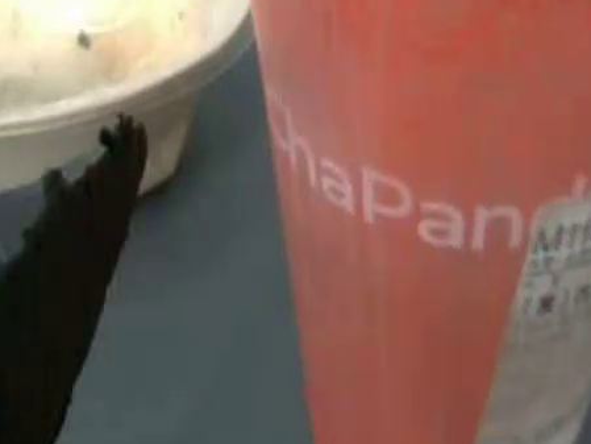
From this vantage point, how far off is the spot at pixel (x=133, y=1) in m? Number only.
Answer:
0.319
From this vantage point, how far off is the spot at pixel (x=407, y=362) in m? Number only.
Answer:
0.112
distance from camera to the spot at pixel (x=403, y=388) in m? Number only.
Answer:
0.116
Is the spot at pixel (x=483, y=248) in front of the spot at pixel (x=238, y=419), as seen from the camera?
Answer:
yes
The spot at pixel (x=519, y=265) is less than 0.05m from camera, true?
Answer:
no
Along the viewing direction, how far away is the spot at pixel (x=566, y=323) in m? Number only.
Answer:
0.104
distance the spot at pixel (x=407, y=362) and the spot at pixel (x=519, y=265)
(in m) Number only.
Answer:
0.026
